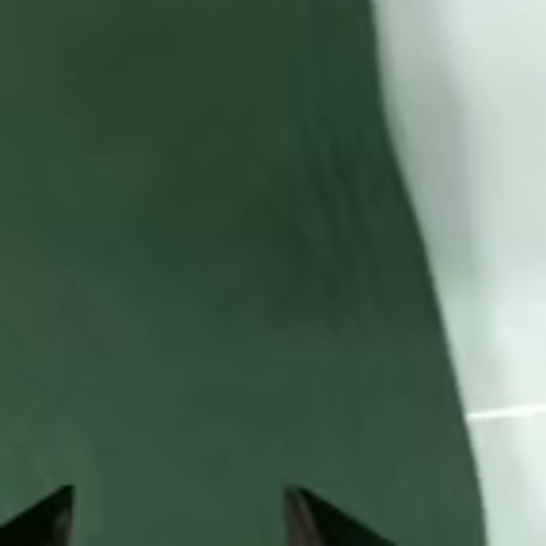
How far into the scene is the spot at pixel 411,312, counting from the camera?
The spot at pixel 411,312 is at a depth of 21.6 cm.
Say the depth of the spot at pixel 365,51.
The distance from the camera to the spot at pixel 365,51 is 20.2 cm.
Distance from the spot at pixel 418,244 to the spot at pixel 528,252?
Measured point to point, the spot at pixel 528,252 and the spot at pixel 418,244 are 2.4 cm apart.
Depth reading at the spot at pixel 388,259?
The z-distance from the camera to the spot at pixel 388,259 is 21.5 cm.
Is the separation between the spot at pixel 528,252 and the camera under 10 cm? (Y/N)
N
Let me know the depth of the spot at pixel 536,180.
As far as I can tell, the spot at pixel 536,180 is 19.8 cm from the camera.
